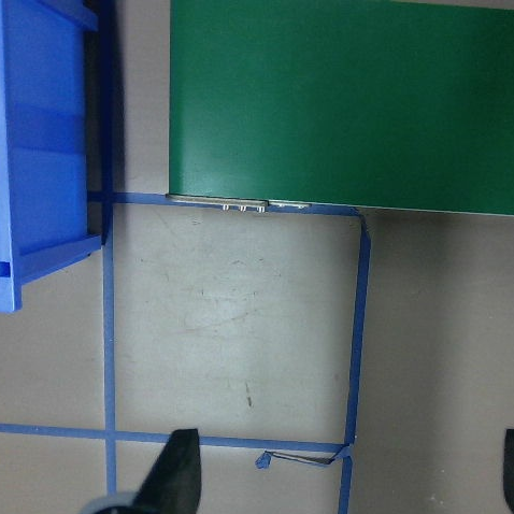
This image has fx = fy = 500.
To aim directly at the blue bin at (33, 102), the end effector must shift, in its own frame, up.
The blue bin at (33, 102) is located 13.3 inches from the end effector's fingertips.
